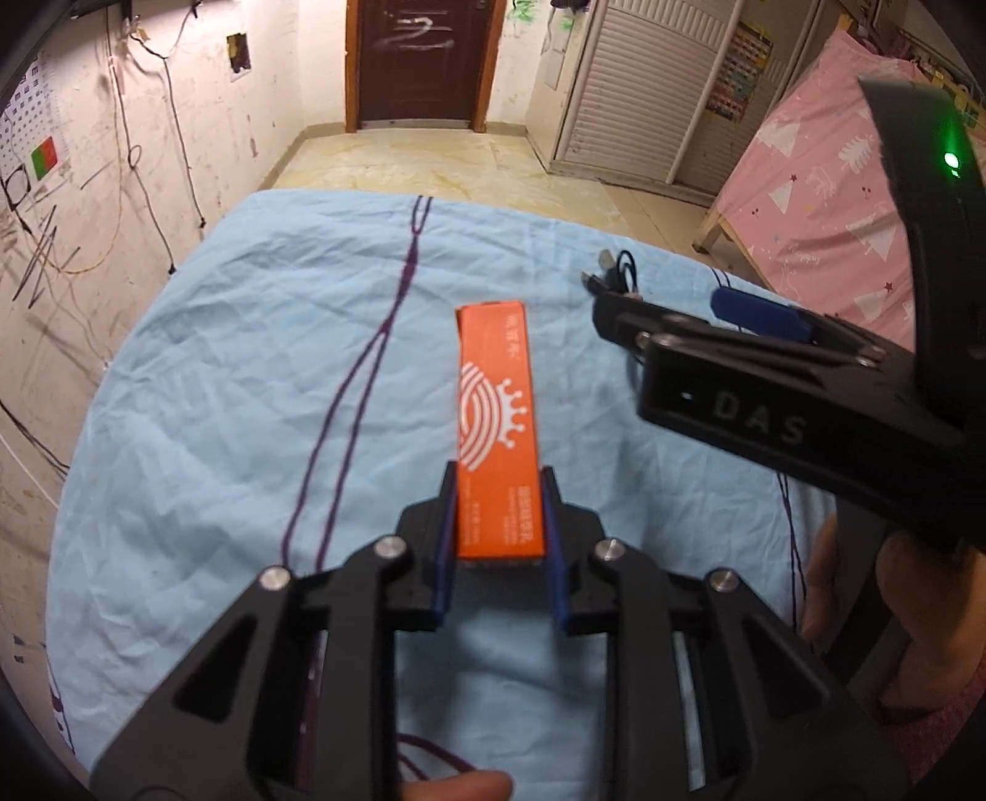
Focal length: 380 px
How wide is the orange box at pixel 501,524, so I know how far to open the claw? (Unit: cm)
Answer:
2.2
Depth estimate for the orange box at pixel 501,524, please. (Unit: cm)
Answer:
9.7
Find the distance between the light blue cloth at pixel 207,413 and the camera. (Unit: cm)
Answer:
11.9
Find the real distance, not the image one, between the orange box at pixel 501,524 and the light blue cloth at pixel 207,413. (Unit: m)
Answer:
0.122
